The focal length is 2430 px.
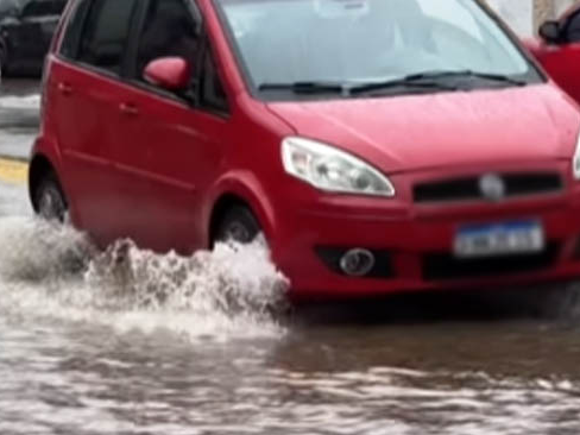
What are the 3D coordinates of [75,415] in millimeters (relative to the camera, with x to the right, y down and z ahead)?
(-781, 720, 8865)

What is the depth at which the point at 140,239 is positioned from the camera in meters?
11.9

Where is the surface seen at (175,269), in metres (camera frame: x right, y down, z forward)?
(-0.53, 0.24, 11.31)

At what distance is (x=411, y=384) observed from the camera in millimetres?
9381

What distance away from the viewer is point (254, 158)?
1062 centimetres

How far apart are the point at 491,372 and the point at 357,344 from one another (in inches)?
35.3

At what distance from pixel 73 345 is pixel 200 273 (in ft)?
2.69

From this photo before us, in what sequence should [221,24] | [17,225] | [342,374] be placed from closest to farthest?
1. [342,374]
2. [221,24]
3. [17,225]

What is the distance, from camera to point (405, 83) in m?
11.1

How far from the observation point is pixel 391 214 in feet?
33.6

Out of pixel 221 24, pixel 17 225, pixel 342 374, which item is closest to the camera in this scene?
pixel 342 374

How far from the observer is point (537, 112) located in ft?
35.8

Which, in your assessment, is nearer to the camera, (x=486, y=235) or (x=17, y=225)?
(x=486, y=235)

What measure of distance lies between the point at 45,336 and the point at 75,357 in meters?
0.61

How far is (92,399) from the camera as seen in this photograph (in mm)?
9176

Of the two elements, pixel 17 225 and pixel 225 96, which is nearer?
pixel 225 96

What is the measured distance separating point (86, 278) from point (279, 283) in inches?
85.6

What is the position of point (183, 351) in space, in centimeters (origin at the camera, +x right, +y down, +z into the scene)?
(-45, 56, 1026)

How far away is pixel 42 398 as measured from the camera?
9228 mm

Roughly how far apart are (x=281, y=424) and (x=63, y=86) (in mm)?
4665

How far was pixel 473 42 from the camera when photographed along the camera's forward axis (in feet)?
38.4

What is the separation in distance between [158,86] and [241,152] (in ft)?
3.46

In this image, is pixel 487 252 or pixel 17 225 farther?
pixel 17 225
